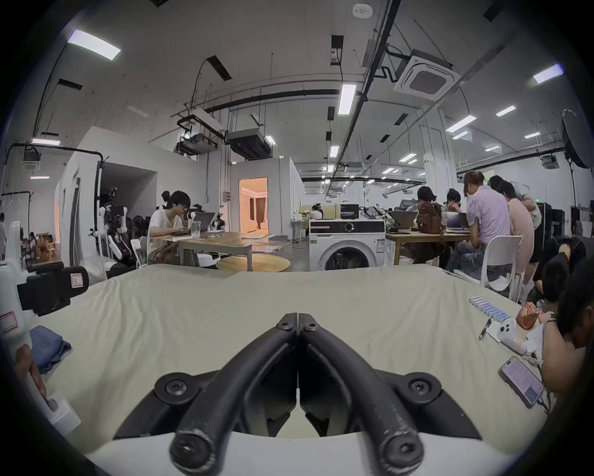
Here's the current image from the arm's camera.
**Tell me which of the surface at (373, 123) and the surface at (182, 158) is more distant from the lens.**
The surface at (373, 123).

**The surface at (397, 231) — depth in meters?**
1.29 m.

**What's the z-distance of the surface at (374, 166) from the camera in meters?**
7.60 m.

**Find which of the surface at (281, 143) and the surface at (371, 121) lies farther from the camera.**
The surface at (281, 143).

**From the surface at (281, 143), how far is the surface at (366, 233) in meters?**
8.03 m.

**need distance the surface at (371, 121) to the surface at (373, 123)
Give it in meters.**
0.22 m.

